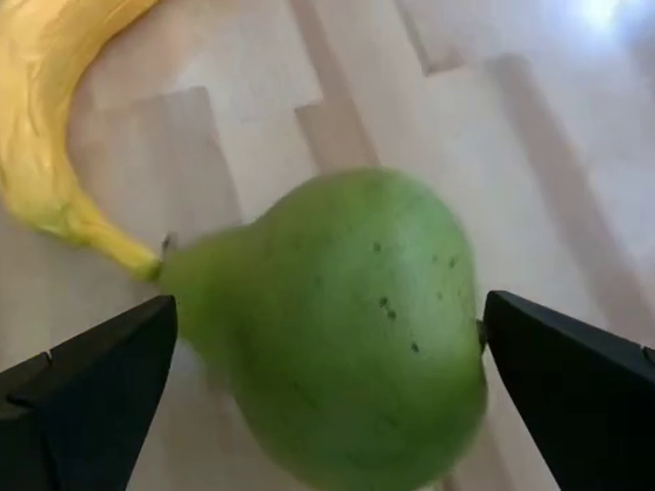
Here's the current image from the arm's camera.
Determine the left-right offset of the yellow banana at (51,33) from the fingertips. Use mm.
left: 93
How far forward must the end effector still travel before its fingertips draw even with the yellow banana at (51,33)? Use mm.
66
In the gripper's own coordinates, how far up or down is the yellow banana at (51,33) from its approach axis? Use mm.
up: 69
